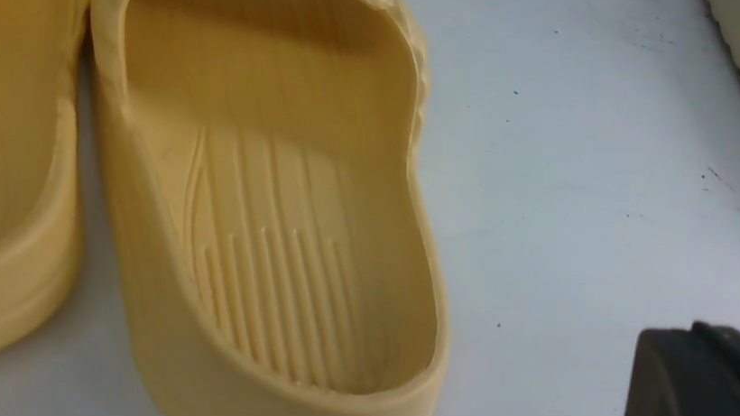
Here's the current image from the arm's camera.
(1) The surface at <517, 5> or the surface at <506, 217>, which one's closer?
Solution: The surface at <506, 217> sits closer.
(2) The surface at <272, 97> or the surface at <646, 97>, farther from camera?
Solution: My answer is the surface at <646, 97>.
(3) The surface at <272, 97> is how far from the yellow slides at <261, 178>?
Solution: About 3 cm apart.
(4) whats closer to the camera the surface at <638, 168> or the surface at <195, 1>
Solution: The surface at <195, 1> is closer.
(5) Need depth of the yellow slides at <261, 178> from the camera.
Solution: Looks like 24 cm.
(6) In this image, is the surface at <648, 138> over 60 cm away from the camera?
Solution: nope
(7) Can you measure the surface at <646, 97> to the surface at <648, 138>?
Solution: approx 3 cm
